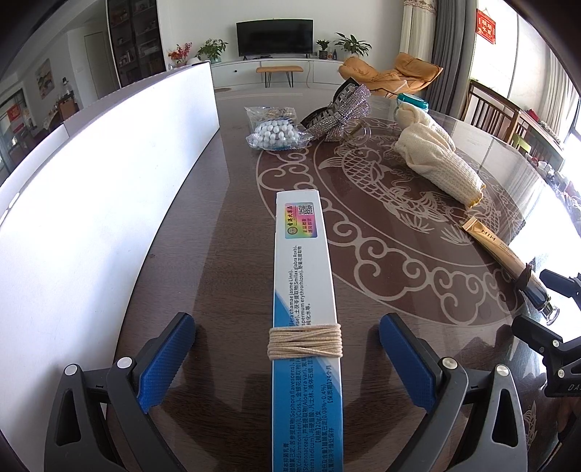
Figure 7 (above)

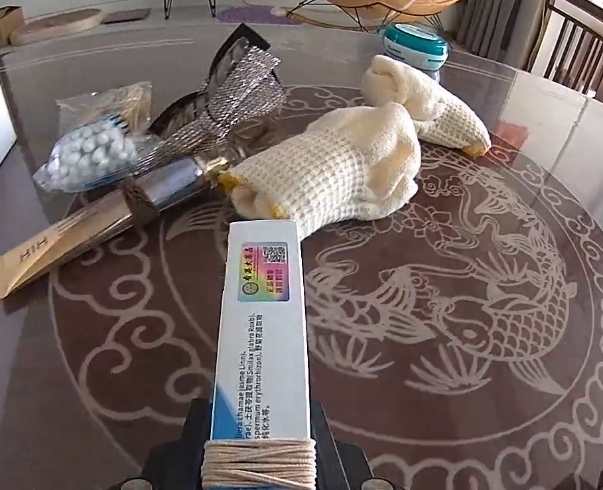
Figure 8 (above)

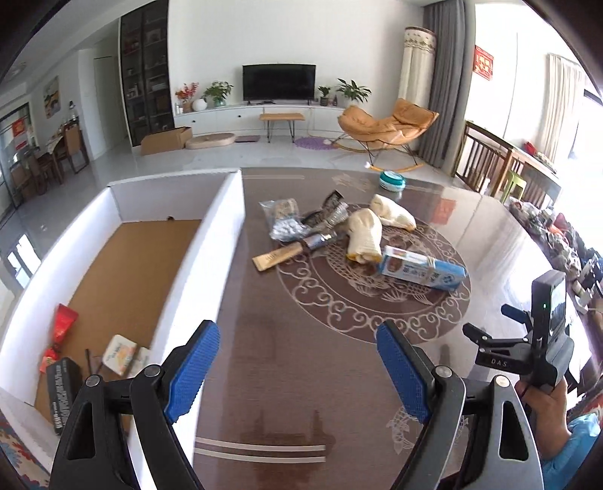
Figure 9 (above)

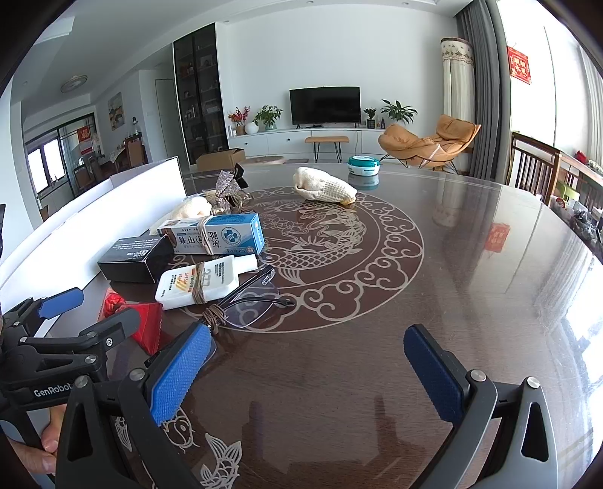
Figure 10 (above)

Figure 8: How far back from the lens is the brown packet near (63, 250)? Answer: 0.16 m
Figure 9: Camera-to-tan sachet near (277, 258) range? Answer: 0.35 m
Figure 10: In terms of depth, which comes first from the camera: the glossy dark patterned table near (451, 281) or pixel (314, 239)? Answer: the glossy dark patterned table near (451, 281)
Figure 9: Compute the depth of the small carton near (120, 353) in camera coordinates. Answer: 0.22 m
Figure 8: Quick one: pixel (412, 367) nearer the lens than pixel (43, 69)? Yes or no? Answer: yes
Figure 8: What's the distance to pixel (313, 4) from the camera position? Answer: 1.85 m
